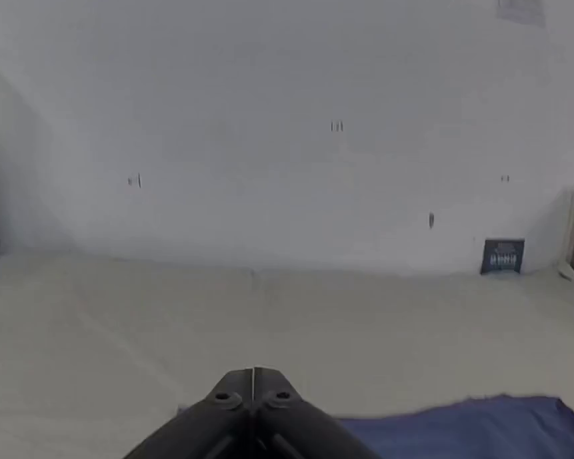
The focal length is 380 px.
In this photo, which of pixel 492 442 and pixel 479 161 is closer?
pixel 492 442

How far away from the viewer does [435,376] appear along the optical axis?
2.131 ft

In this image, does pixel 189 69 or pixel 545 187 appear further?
pixel 545 187

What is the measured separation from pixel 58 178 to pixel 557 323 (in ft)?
5.24

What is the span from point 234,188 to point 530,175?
1.04 meters

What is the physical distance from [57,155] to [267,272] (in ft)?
2.72

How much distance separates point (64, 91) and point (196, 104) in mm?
483

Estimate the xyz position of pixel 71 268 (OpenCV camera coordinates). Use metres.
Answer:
(-0.635, 0.123, 1.004)

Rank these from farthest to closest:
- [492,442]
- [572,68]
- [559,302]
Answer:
[572,68]
[559,302]
[492,442]

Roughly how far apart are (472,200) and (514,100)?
0.38m

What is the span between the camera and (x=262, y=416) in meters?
0.09

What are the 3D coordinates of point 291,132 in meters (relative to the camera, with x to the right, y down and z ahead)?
(0.017, -0.297, 1.139)

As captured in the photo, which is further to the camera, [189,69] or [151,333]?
[189,69]

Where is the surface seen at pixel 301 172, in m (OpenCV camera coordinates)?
(0.045, -0.175, 1.169)

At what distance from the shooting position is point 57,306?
77.0 cm

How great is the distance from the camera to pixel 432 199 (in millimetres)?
1197

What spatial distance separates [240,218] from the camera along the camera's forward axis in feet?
3.93

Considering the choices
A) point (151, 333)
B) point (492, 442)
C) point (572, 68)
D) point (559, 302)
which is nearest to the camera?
point (492, 442)

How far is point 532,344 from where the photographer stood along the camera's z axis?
739mm

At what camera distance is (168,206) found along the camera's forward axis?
1186 mm

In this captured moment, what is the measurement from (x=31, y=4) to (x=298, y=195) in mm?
1196

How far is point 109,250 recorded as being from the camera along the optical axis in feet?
4.00

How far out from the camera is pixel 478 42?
107.5 centimetres
